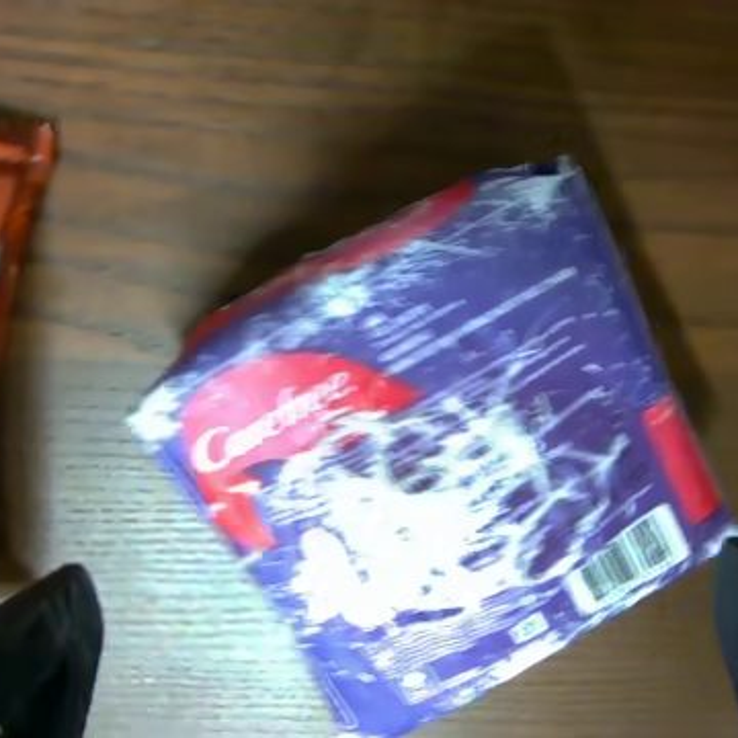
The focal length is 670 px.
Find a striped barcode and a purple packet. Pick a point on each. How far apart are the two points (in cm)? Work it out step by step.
Striped barcode: at (650, 546), depth ≈ 16.8 cm
Purple packet: at (415, 421), depth ≈ 15.5 cm
Offset in the image plane ≈ 6.9 cm
Depth offset = 16.8 − 15.5 = 1.3 cm
Distance = √(offset in the image plane² + depth offset²) = √(6.9² + 1.3²) = 7.0 cm
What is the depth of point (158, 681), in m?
0.234
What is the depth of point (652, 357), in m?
0.162
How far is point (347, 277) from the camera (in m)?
0.152
